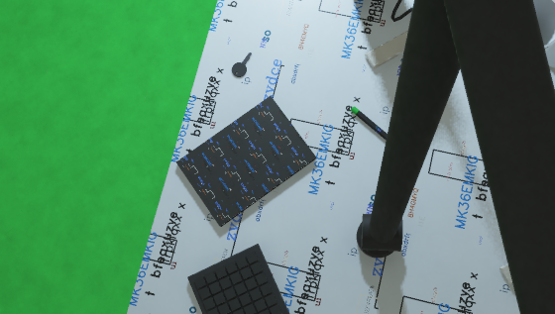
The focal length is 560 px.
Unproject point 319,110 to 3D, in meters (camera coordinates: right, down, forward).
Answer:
(0.075, -0.082, 0.993)

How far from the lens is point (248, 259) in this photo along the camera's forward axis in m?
0.936

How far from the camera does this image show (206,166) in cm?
98.2

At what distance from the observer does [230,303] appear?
0.924 m

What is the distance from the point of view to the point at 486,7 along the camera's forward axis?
262 millimetres

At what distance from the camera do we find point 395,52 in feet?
3.237

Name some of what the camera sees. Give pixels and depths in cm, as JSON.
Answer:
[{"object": "pencil", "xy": [369, 122], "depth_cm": 96.8}, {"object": "book", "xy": [246, 160], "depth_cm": 97.6}]

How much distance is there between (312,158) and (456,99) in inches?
10.74

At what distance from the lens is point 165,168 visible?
68.70 inches

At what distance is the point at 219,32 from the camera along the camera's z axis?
1045 millimetres

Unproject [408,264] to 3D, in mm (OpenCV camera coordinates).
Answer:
(218, 179, 921)

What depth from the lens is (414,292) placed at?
2.987 ft

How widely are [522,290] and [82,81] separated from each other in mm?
1758

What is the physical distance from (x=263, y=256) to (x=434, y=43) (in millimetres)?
653
